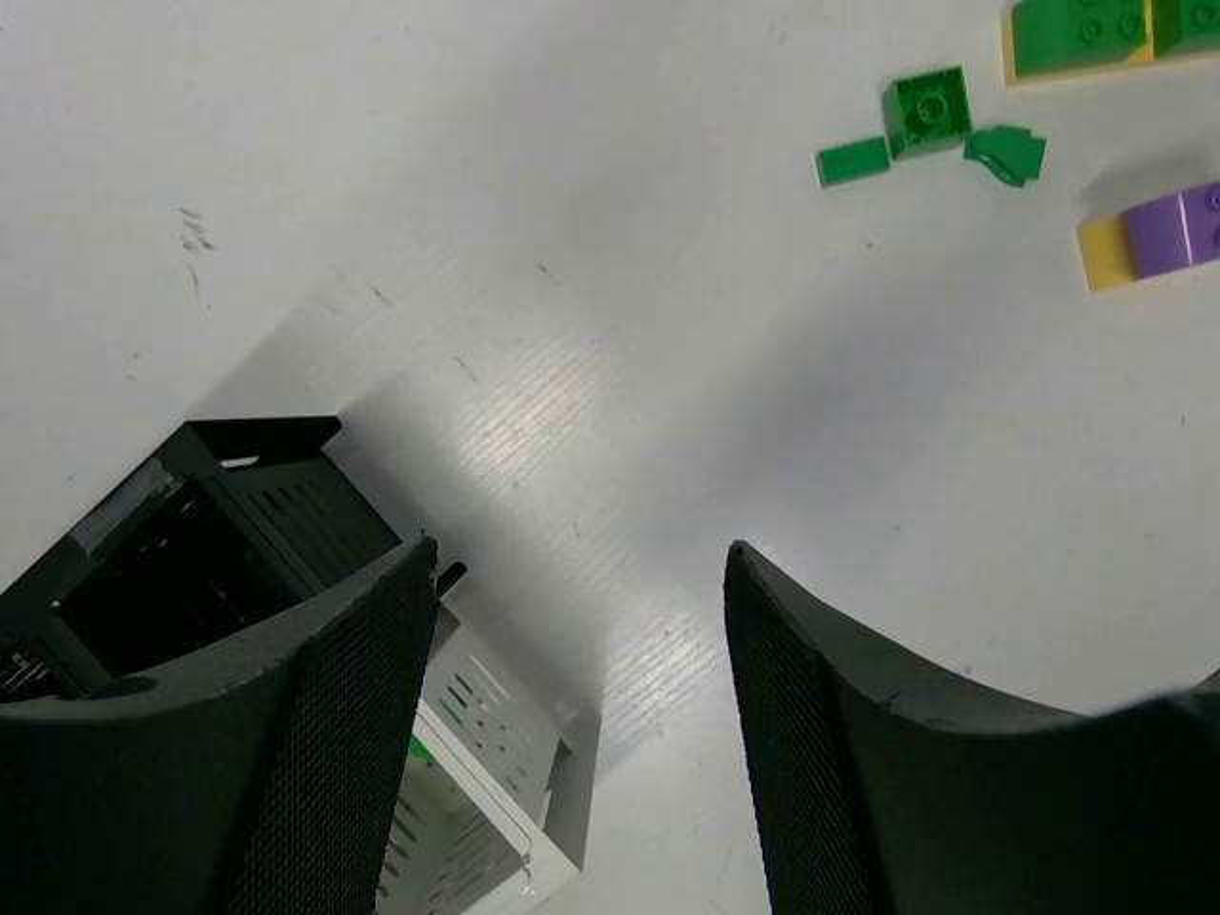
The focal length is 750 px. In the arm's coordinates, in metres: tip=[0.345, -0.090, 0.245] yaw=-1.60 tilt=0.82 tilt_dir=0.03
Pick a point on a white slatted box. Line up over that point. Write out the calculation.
White slatted box: at (487, 734)
Going straight down, the gripper lands at: (633, 469)
Error right in the image ≈ -0.055 m
Error up in the image ≈ -0.104 m
Image right, in the arm's axes = (cos(yaw), sin(yaw)) = (cos(-1.60), sin(-1.60)) = (-0.029, -1.000)
Image up, in the arm's axes = (-sin(yaw), cos(yaw)) = (1.000, -0.029)
Move = error right × image right + error up × image up = -0.055 × (-0.029, -1.000) + (-0.104) × (1.000, -0.029) = (-0.102, 0.058) m
New position = tip + move = (0.345, -0.090) + (-0.102, 0.058) = (0.243, -0.032) m
Distance to move = √((-0.102)² + 0.058²) = 0.117 m
Lined up before the move (within 0.02 m)? 0.117 ≥ 0.02, so no
